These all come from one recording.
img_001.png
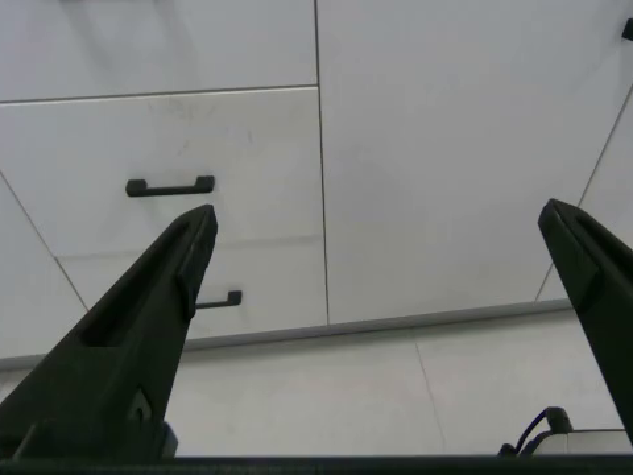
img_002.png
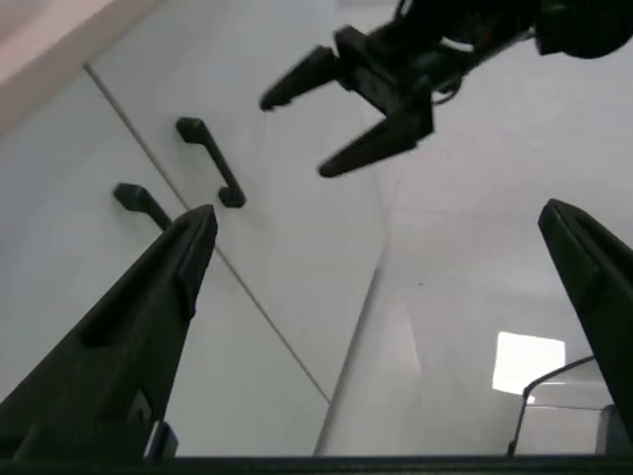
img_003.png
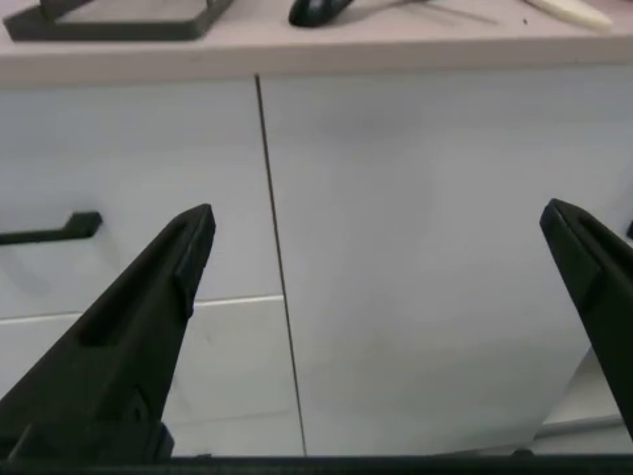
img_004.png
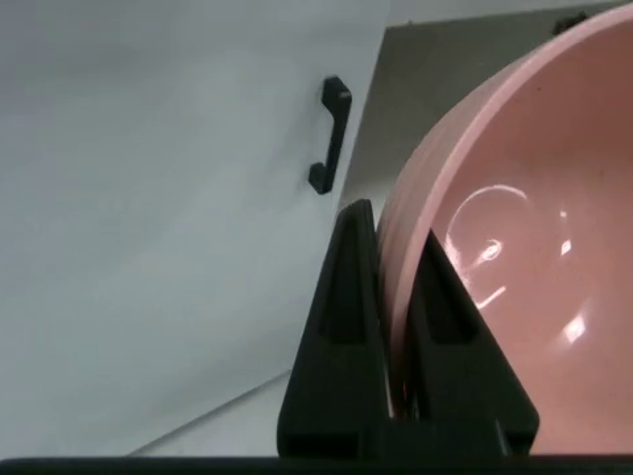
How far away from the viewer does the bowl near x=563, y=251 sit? about 0.160 metres
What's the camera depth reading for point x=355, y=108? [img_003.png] about 0.302 metres
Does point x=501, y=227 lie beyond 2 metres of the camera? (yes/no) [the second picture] no
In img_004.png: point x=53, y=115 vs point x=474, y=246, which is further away point x=53, y=115
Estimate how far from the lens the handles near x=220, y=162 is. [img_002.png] about 0.412 metres
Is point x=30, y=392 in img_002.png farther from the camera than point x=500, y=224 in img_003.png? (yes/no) no
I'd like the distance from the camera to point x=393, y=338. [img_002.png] about 0.931 metres
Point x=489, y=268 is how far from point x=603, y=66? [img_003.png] about 0.205 metres
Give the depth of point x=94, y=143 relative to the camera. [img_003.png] about 0.310 metres
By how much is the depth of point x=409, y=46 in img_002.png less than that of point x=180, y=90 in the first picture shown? 0.185 metres
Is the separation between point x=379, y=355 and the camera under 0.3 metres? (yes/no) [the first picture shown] no
